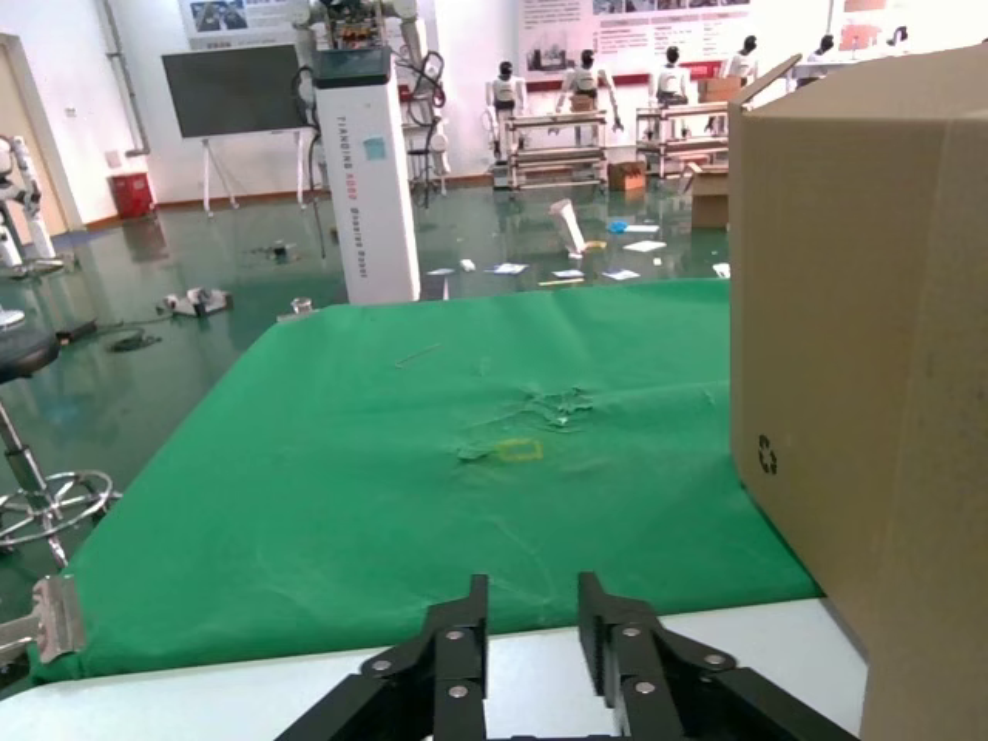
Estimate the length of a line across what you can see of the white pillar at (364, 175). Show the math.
Actual size ≈ 34.5 cm
Endpoints: (329, 181), (407, 170)
Size in pixels = sqrt((407 - 329)^2 + (181 - 170)^2) = 79 px
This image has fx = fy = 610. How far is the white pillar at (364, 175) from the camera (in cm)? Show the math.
Depth = focal length * actual size / size in pixels = 610 * 34.5 / 79 = 266.4 cm
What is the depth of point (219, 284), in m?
3.834
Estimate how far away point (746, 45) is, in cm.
526.5
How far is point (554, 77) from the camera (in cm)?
543.0
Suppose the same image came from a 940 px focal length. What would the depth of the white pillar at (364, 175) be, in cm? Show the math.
Depth = focal length * actual size / size in pixels = 940 * 34.5 / 79 = 410.5 cm
